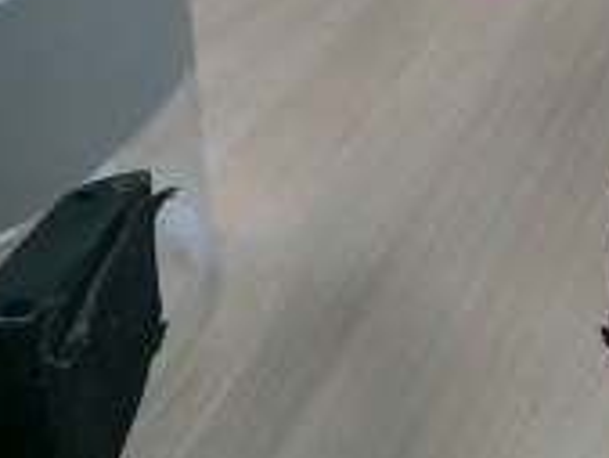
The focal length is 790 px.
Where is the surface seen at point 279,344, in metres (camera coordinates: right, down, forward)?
(-0.006, 0.026, 0.181)

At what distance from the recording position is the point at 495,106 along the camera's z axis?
0.781ft

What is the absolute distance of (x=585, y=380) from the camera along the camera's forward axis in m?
0.177

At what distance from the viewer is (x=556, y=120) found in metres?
0.234

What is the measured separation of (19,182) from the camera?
11.0 centimetres

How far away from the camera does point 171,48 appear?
13.1cm

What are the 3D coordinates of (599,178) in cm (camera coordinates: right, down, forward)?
(8.4, -1.4, 21.8)

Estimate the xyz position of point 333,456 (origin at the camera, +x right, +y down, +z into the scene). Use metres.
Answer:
(0.006, 0.046, 0.164)

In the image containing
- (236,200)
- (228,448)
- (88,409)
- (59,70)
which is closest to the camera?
(88,409)

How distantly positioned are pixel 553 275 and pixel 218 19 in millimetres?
140

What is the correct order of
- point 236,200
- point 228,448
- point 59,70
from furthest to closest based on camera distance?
point 236,200 > point 228,448 > point 59,70

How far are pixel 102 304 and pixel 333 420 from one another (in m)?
0.098

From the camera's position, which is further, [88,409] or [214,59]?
[214,59]

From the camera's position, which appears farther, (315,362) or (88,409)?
(315,362)

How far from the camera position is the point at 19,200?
11.1cm

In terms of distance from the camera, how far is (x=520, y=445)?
167mm

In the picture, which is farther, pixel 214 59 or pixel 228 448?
pixel 214 59

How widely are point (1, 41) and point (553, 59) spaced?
201mm

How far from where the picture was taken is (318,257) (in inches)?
7.79

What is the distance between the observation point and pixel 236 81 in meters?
0.242

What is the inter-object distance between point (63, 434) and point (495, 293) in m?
0.138

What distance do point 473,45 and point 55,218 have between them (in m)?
0.191

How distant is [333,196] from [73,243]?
13.3 cm
